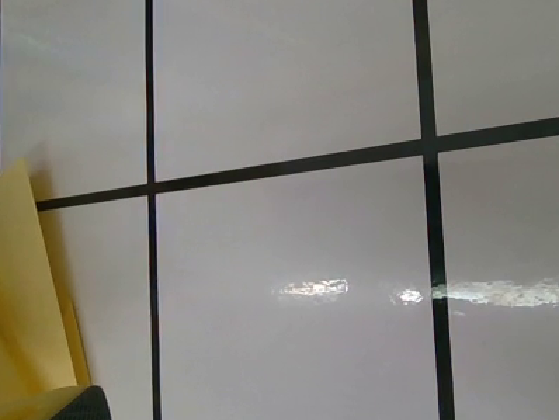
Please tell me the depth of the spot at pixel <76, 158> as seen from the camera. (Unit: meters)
Close to 0.219 meters.
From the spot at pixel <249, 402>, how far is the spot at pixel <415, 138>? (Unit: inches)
My estimate is 3.5 inches.
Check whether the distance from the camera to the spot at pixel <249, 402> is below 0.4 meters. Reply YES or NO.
YES.
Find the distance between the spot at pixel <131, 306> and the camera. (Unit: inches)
7.7 inches or so.
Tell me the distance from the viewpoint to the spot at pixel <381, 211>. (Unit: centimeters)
Around 14.0 centimeters.
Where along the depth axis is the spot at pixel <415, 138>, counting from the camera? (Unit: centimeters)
Looks like 13.5 centimeters.
